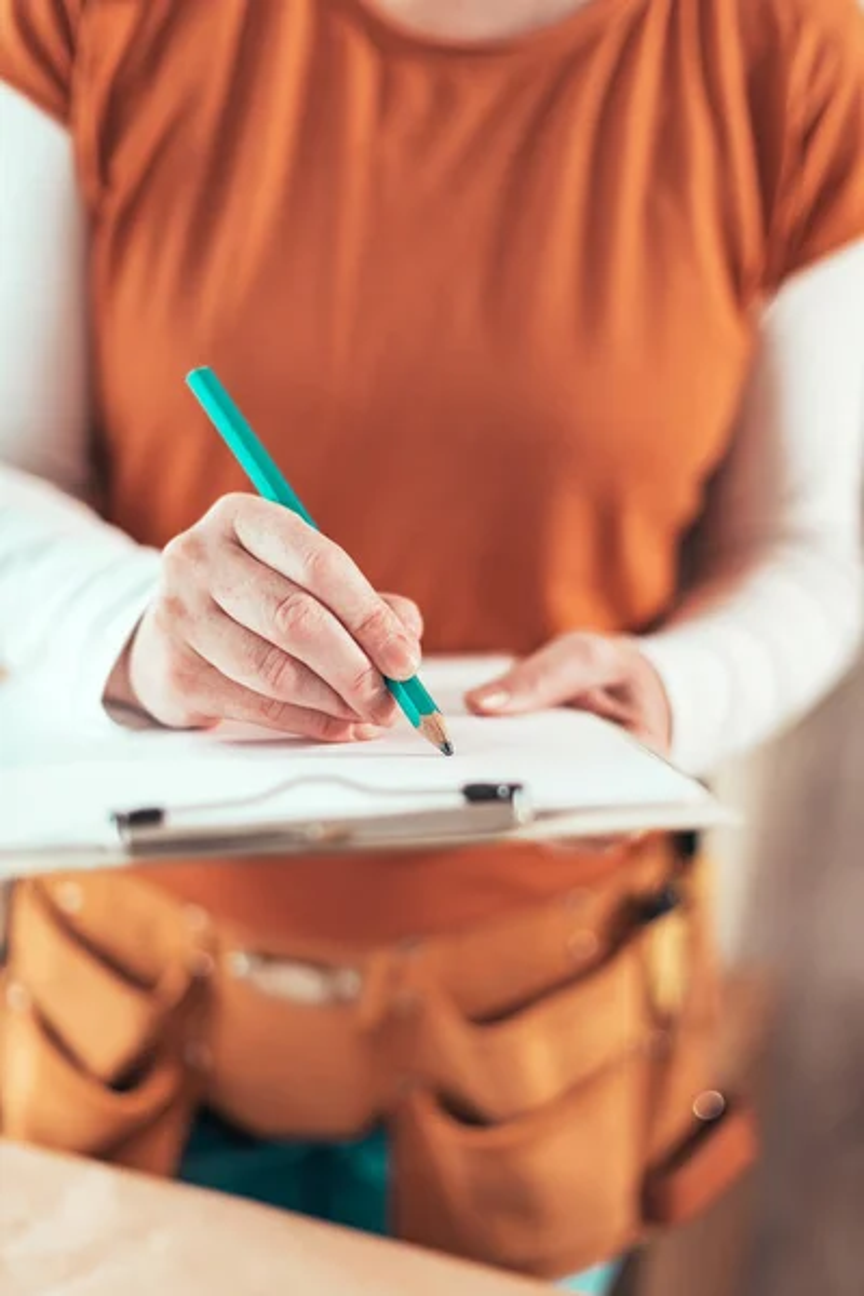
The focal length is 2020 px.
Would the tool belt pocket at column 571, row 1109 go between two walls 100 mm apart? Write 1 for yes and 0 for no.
0
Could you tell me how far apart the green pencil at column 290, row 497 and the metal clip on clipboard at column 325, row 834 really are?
It's about 124 mm.
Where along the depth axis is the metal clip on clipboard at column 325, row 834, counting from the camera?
682 mm.
